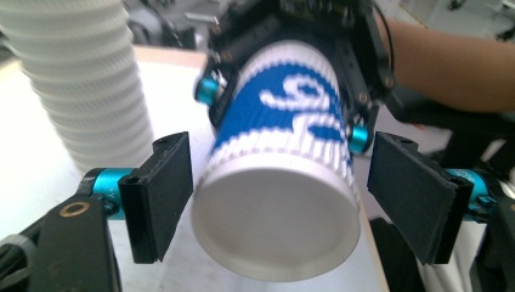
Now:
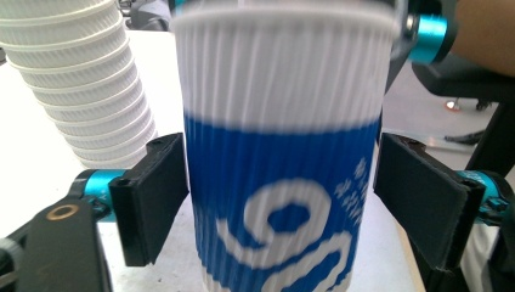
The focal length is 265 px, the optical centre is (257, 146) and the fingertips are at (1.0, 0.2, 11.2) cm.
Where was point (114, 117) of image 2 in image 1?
[114, 126]
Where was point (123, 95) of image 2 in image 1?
[124, 107]
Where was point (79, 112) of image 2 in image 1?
[80, 118]
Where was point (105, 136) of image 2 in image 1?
[104, 144]
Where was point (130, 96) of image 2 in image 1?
[131, 109]
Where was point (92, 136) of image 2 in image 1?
[91, 143]
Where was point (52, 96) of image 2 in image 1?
[58, 104]
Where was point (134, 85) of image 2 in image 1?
[136, 100]
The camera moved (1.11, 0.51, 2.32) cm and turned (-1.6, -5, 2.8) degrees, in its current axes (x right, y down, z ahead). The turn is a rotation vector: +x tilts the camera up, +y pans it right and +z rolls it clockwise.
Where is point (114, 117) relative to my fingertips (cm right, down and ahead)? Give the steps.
Match in image 1: (114, 126)
Lens distortion: small
Corrected for the turn = (114, 126) rotated by (1.6, 5, -2.8) degrees = (141, 126)
Parallax in x = 141 - 114 = 27 px
Pixels from centre = 141 - 257 = -116 px
Depth = (focal length * move right - pixels from centre * move ahead) / parallax = (265 * 1.11 - (-116) * 2.32) / 27 = (294.15 - (-269.12)) / 27 = 563.27 / 27 = 20.9 cm
Right of the camera = (x - centre x) * depth / focal length = (114 - 257) * 20.9 / 265 = -11.3 cm
Down from the camera = (y - centre y) * depth / focal length = (117 - 146) * 20.9 / 265 = -2.3 cm
Offset = (right, down, depth) - fingertips = (-11.3, -2.3, 20.9) - (1.0, 0.2, 11.2) = (-12.3, -2.5, 9.7) cm
Between the fingers? no
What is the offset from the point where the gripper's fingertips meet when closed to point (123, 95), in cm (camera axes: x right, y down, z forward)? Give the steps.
Match in image 1: (124, 107)
Lens distortion: small
Corrected for the turn = (124, 107) rotated by (1.6, 5, -2.8) degrees = (149, 107)
Parallax in x = 149 - 123 = 26 px
Pixels from centre = 149 - 257 = -108 px
Depth = (focal length * move right - pixels from centre * move ahead) / parallax = (265 * 1.11 - (-108) * 2.32) / 26 = (294.15 - (-250.56)) / 26 = 544.71 / 26 = 21.0 cm
Right of the camera = (x - centre x) * depth / focal length = (123 - 257) * 21.0 / 265 = -10.6 cm
Down from the camera = (y - centre y) * depth / focal length = (95 - 146) * 21.0 / 265 = -4.0 cm
Offset = (right, down, depth) - fingertips = (-10.6, -4.0, 21.0) - (1.0, 0.2, 11.2) = (-11.6, -4.2, 9.8) cm
Between the fingers? no
